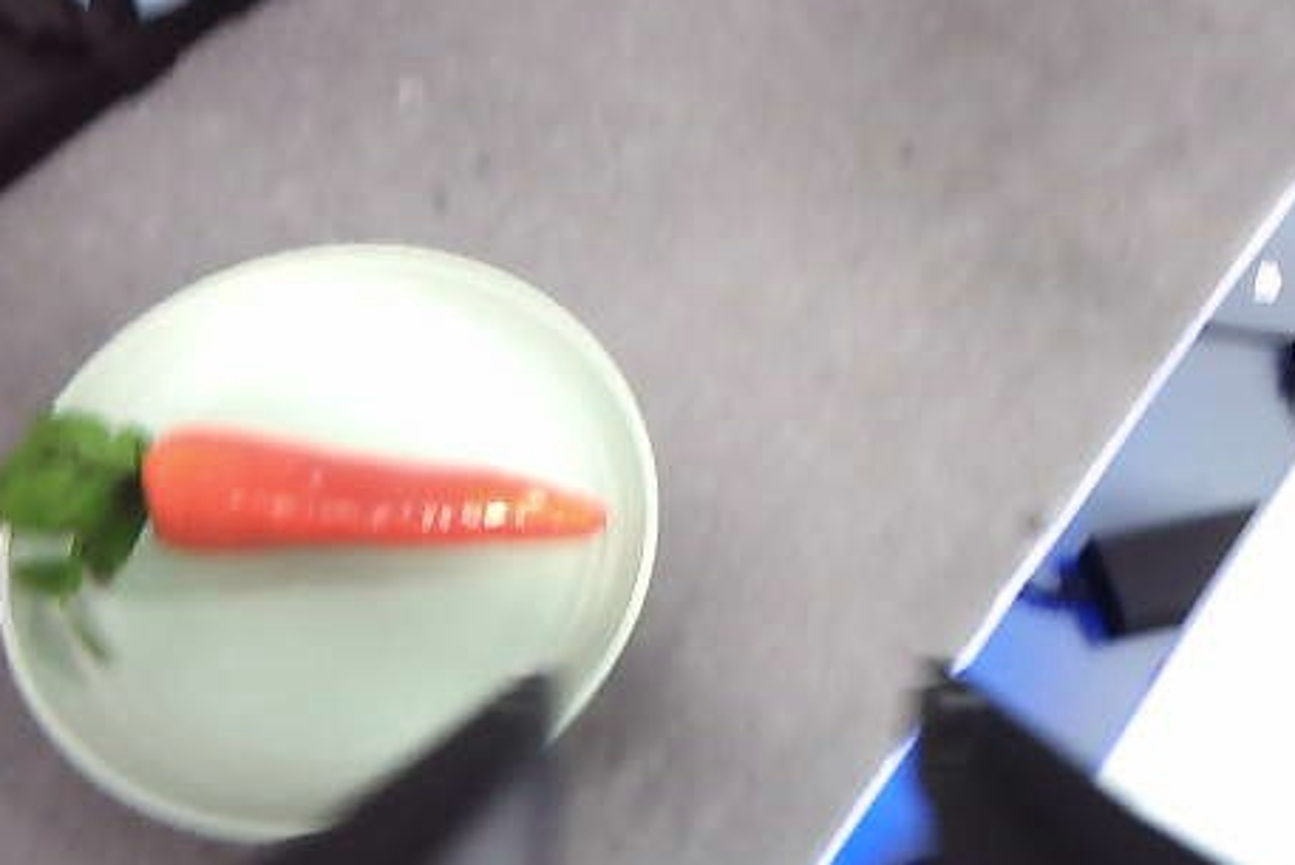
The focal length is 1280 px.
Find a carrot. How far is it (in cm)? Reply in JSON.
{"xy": [222, 492], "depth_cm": 39.3}
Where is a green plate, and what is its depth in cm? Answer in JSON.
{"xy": [267, 682], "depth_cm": 40.4}
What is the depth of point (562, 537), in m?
0.422
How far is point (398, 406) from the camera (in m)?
0.445
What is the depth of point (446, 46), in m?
0.525
